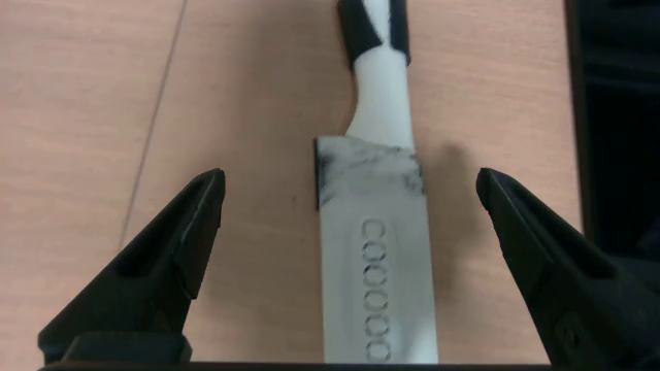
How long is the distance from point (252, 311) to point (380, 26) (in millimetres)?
143

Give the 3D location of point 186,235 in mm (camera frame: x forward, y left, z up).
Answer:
(92, 39, -14)

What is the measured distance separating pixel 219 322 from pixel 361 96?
0.384ft

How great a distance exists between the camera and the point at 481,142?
16.4 centimetres

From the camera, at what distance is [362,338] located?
127 millimetres

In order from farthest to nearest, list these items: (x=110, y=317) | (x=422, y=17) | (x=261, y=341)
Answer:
1. (x=422, y=17)
2. (x=261, y=341)
3. (x=110, y=317)

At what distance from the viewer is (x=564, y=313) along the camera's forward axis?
82 mm

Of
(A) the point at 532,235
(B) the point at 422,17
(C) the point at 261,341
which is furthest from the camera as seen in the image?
(B) the point at 422,17

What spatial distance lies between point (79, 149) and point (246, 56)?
0.092 metres

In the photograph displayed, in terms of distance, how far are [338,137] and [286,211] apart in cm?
4.1

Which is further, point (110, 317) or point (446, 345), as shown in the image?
point (446, 345)

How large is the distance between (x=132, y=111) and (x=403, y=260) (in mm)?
146

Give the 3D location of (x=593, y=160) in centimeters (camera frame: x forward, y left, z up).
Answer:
(16.3, -13.2, 1.2)

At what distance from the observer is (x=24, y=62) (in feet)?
0.551

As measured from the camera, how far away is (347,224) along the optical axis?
0.137m

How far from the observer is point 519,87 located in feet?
0.571

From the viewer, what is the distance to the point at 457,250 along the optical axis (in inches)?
5.86

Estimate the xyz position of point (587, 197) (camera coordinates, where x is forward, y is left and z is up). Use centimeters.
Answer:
(15.7, -12.5, -0.6)

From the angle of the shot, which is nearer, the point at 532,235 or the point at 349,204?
the point at 532,235

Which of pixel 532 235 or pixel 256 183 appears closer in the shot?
pixel 532 235

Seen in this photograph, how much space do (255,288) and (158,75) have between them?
0.118m

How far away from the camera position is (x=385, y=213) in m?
0.139

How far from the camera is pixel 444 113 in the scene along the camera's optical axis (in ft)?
0.550
